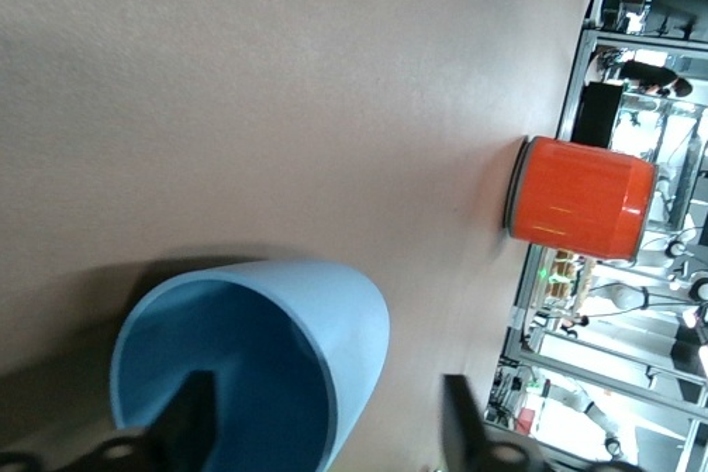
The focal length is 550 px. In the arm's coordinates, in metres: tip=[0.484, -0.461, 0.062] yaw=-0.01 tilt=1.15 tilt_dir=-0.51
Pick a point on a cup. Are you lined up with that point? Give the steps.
Cup: pixel (317, 331)
Going straight down, the gripper lands at: (329, 416)
Gap right in the image ≈ 0.006 m, after correcting for the viewing angle (in raw pixels, the point is left of the landing spot)
Gap up in the image ≈ 0.028 m
Image right, in the arm's axes = (cos(yaw), sin(yaw)) = (cos(-0.01), sin(-0.01)) = (1.000, -0.010)
Image up, in the arm's axes = (-sin(yaw), cos(yaw)) = (0.010, 1.000)
Move = gap right * image right + gap up * image up = 0.006 * (1.000, -0.010) + 0.028 * (0.010, 1.000) = (0.006, 0.028) m
Goal = tip + move = (0.484, -0.461) + (0.006, 0.028) = (0.490, -0.433) m
Distance to move = sqrt(0.006^2 + 0.028^2) = 0.029 m
Lined up (within 0.02 m)? 0.029 >= 0.02, so no
